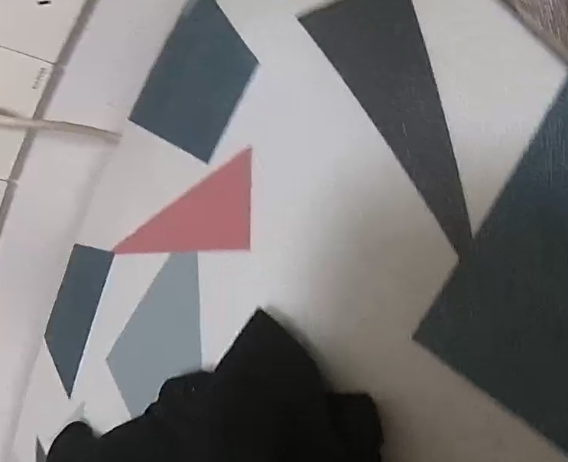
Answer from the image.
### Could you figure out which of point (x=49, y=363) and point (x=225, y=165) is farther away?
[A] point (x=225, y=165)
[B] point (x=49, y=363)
B

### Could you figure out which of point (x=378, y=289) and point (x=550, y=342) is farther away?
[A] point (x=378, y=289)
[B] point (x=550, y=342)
A

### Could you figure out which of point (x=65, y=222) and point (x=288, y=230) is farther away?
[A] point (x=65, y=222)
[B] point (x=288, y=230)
A

